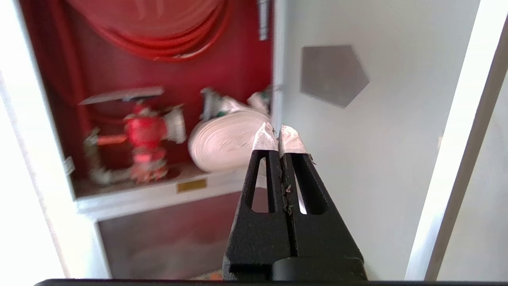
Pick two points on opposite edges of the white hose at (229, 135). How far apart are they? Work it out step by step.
Actual size ≈ 17.5 cm
Opposite edges: (224, 115), (237, 166)
Apparent size = √((237 - 224)² + (166 - 115)²) = 53 px
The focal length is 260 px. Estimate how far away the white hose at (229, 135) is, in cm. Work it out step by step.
Depth = focal length × actual size / apparent size = 260 × 17.5 / 53 = 85.8 cm
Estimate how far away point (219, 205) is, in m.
0.85
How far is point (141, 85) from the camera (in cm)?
78.6
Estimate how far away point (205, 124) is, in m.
0.79
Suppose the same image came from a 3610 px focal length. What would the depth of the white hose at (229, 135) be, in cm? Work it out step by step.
Depth = focal length × actual size / apparent size = 3610 × 17.5 / 53 = 1192.0 cm
